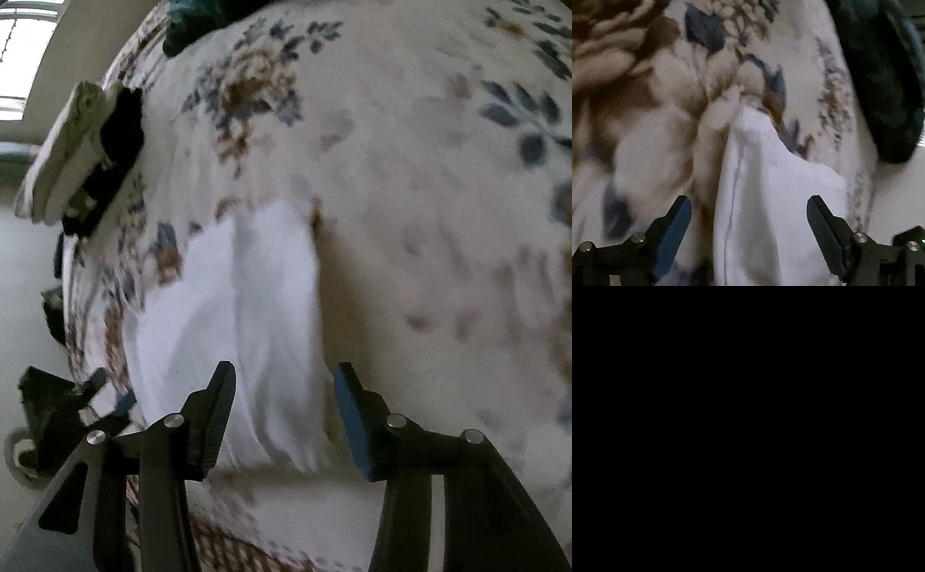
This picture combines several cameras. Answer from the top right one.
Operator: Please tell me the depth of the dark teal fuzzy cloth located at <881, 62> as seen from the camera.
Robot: 41.1 centimetres
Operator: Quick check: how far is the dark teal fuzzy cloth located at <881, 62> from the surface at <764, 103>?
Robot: 44.0 centimetres
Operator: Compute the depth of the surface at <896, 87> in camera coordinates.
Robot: 43.4 centimetres
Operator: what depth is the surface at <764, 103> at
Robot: 20.9 centimetres
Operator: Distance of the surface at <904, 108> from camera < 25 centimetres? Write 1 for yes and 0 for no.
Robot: 0
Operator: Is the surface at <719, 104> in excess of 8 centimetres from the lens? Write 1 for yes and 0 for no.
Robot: 1
